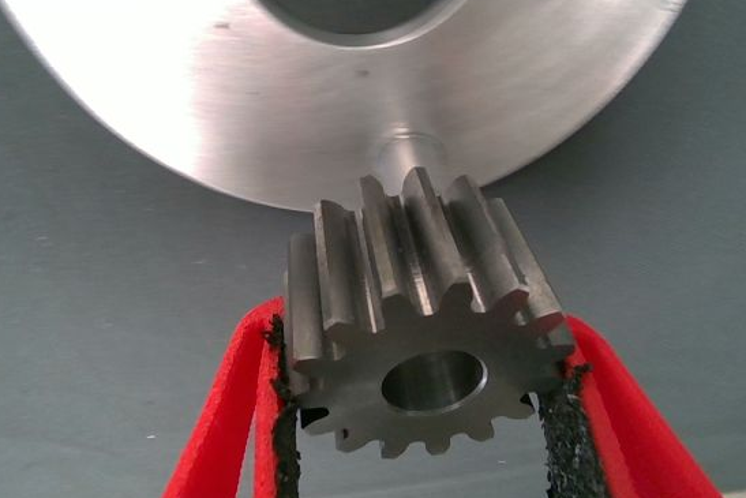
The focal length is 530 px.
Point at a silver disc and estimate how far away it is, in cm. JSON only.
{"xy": [274, 111], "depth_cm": 11.3}
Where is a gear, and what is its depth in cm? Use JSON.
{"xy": [426, 322], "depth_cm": 6.9}
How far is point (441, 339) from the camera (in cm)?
7.1
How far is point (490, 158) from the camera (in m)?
0.124
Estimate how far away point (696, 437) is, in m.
0.228
